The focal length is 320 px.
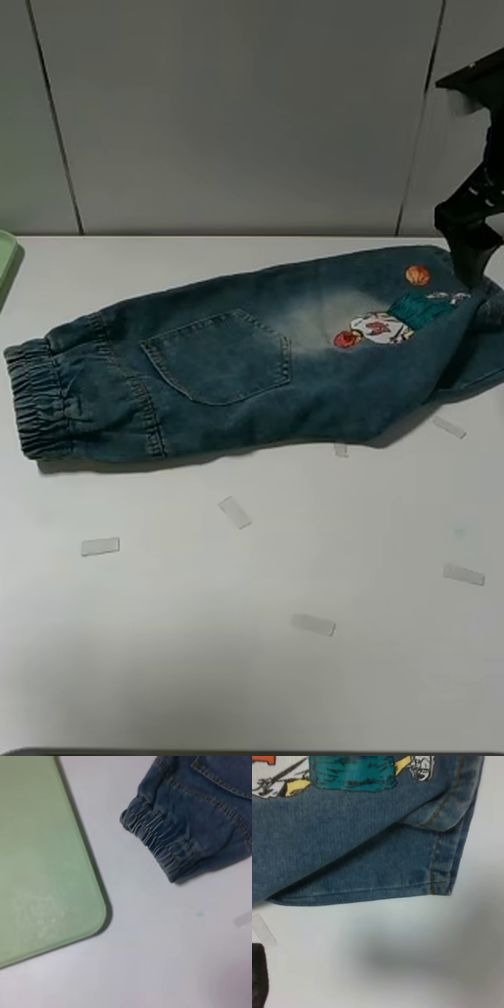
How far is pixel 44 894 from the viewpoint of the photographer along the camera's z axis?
1.466 feet

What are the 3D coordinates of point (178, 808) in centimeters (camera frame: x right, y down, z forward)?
(6.4, -8.8, 38.9)

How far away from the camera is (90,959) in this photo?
42.5 centimetres

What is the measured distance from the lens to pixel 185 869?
1.303 ft

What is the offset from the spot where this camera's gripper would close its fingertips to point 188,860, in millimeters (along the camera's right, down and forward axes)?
(76, -57, 266)

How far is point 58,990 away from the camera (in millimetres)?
421

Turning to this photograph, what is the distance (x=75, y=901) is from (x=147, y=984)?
0.478ft

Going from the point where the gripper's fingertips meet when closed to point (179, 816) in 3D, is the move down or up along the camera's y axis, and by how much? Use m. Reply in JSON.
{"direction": "up", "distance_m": 0.109}

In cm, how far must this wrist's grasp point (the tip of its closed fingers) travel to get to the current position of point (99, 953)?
31.1

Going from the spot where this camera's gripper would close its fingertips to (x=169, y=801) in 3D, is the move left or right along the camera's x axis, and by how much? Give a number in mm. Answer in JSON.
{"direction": "right", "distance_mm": 54}

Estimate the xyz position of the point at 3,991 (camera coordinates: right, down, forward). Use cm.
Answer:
(-4.2, 3.8, 11.0)

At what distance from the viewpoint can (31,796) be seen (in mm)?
477

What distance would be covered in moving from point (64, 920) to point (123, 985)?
0.116 meters

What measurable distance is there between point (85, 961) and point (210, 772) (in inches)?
11.54

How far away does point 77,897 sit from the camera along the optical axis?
1.446 feet

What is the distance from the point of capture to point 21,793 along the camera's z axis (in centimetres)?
47.9

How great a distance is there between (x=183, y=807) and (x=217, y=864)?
0.283 feet

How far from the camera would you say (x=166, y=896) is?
17.01 inches

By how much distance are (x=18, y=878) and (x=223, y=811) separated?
291 mm

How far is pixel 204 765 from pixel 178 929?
0.214 meters

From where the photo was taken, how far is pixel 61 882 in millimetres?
448

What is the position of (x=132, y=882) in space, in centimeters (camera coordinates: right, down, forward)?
(0.9, 0.0, 44.1)
